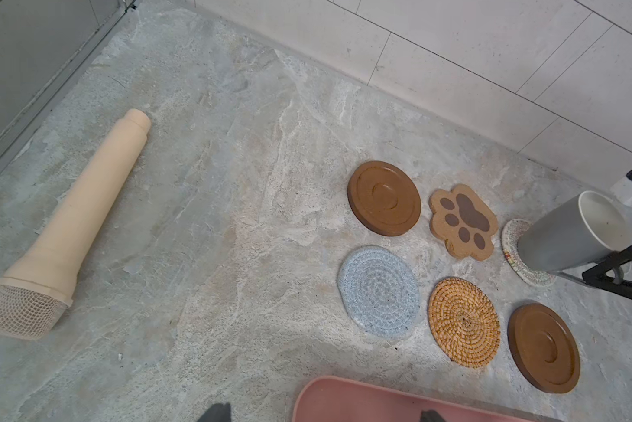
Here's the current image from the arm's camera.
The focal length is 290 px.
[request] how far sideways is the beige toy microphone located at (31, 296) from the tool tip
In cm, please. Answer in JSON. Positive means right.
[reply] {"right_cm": -22.1}
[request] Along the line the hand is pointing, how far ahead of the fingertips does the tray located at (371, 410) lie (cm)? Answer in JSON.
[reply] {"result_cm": 14.1}
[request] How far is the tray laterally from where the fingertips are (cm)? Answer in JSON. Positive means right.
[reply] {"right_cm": 5.1}
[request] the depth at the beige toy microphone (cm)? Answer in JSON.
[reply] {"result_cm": 22.2}
